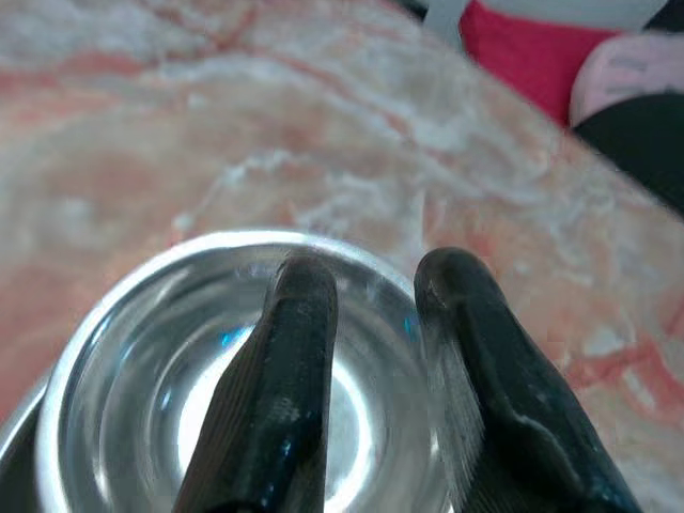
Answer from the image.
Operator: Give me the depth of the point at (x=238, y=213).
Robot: 28.1 centimetres
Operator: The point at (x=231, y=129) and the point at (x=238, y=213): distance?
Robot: 9.9 centimetres
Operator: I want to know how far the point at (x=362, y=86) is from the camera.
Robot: 44.1 centimetres
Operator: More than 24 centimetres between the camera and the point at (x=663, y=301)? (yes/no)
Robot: yes
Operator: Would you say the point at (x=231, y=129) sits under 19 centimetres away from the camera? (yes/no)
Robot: no
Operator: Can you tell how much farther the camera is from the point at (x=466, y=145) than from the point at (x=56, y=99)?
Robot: 6.6 centimetres
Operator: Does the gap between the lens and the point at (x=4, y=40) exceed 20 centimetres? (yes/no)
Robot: yes
